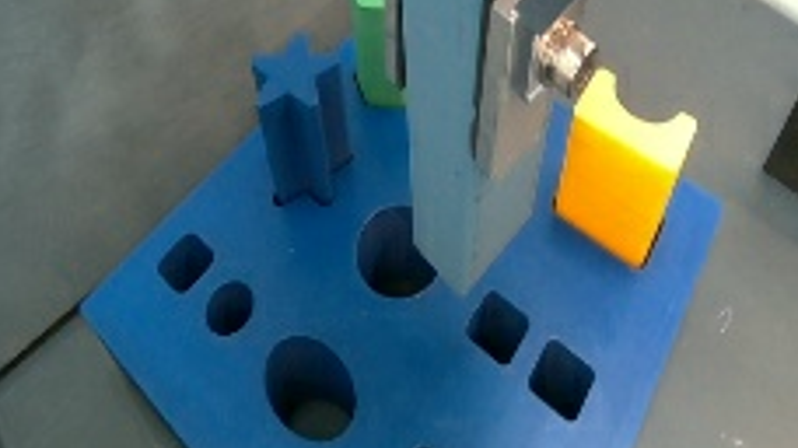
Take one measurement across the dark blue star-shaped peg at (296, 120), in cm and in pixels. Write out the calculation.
Real span ≈ 4.5 cm
Opposite edges: (259, 125), (346, 115)
Apparent span = √((346 − 259)² + (125 − 115)²) = 88 px
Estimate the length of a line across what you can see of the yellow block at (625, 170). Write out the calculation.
Real span ≈ 4.7 cm
Opposite edges: (567, 149), (672, 188)
Apparent span = √((672 − 567)² + (188 − 149)²) = 112 px
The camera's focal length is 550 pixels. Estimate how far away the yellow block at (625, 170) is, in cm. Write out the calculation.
Distance = focal length × real span ÷ apparent span = 550 × 4.7 ÷ 112 = 23.1 cm
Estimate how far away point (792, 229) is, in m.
0.34
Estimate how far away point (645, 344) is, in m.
0.24
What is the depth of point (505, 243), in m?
0.20
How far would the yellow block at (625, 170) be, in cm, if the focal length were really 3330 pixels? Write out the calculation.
Distance = focal length × real span ÷ apparent span = 3330 × 4.7 ÷ 112 = 139.7 cm
